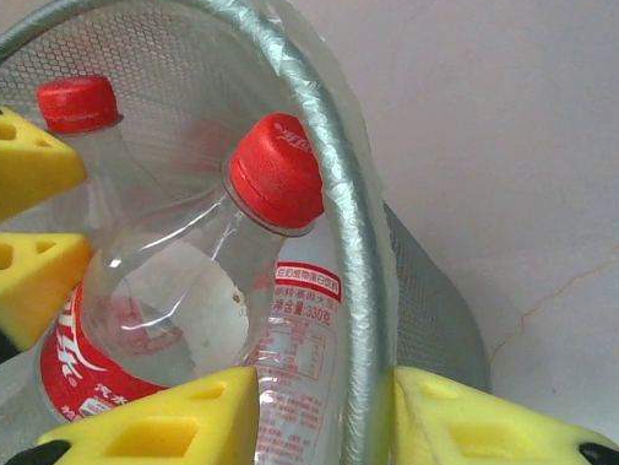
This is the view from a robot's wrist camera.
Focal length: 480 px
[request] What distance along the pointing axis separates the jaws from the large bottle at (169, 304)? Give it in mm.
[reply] Roughly 45 mm.
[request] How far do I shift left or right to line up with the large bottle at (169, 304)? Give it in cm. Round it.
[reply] 4 cm to the left.
